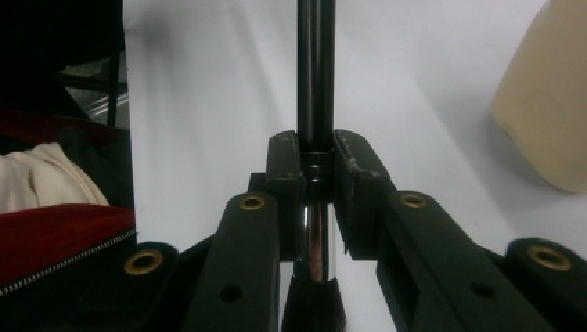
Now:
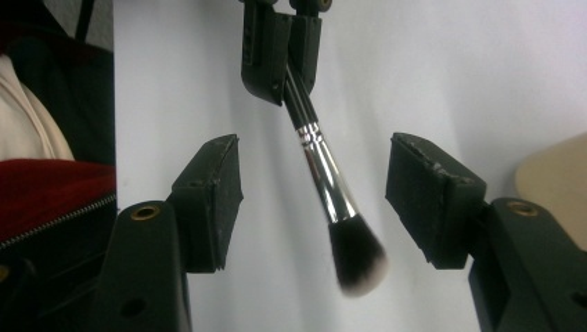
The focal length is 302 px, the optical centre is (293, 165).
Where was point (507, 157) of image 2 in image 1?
[482, 105]
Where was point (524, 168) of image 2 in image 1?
[495, 104]
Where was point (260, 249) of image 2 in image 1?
hidden
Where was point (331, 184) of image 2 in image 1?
moved
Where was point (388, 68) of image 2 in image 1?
[352, 64]
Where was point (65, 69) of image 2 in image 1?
[97, 143]
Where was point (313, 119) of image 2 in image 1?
moved
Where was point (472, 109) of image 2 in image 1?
[437, 75]
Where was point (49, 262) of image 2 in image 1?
[77, 289]
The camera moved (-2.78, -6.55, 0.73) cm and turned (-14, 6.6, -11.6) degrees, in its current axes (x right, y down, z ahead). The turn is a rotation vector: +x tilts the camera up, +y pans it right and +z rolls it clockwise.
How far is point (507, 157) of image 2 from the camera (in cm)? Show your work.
Match in image 1: (482, 105)
Lens distortion: small
With the camera's turn undone = (482, 105) rotated by (14, -6.6, 11.6) degrees = (462, 67)
Disparity in y = 67 - 157 = -90 px
Pixels from centre = 67 - 165 = -98 px
Depth = (focal length * move down - pixels from centre * move ahead) / disparity = (302 * (-6.55) - (-98) * 0.73) / (-90) = (-1978.1 - (-71.54)) / (-90) = -1906.56 / (-90) = 21.2 cm
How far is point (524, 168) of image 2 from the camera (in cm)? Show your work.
Match in image 1: (495, 104)
Lens distortion: small
With the camera's turn undone = (495, 104) rotated by (14, -6.6, 11.6) degrees = (474, 69)
Disparity in y = 69 - 168 = -99 px
Pixels from centre = 69 - 165 = -96 px
Depth = (focal length * move down - pixels from centre * move ahead) / disparity = (302 * (-6.55) - (-96) * 0.73) / (-99) = (-1978.1 - (-70.08)) / (-99) = -1908.02 / (-99) = 19.3 cm
